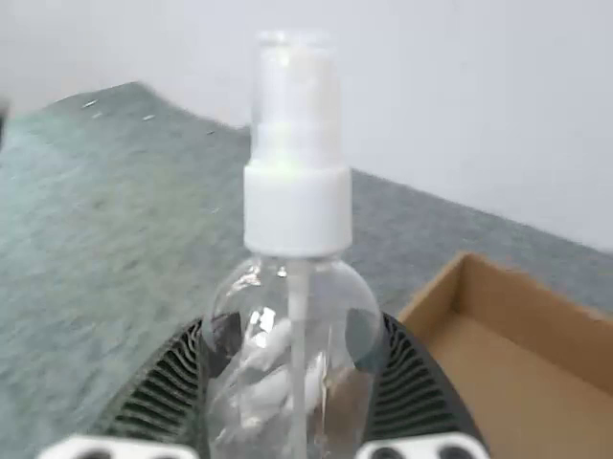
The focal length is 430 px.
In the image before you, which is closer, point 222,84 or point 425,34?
point 425,34

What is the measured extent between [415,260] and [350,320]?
0.352 metres

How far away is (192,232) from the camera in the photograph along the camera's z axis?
0.426 m

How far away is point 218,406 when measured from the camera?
97mm

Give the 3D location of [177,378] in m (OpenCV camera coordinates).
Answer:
(-0.029, 0.032, 0.092)

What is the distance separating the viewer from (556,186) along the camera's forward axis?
455 mm

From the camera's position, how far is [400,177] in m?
0.557

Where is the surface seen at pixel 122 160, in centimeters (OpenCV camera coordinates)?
(-23.3, -8.5, 52.5)

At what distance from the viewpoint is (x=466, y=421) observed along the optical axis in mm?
82

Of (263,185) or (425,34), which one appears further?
(425,34)

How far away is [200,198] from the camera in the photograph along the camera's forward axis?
477mm

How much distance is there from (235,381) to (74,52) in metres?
0.913

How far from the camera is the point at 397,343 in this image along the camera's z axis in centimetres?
10.6

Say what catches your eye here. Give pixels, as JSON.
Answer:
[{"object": "clear bottle", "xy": [292, 368]}]

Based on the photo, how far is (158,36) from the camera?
67.7cm

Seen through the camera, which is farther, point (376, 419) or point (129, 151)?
point (129, 151)

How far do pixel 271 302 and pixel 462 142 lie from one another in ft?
1.472

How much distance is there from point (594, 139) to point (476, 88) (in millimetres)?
121
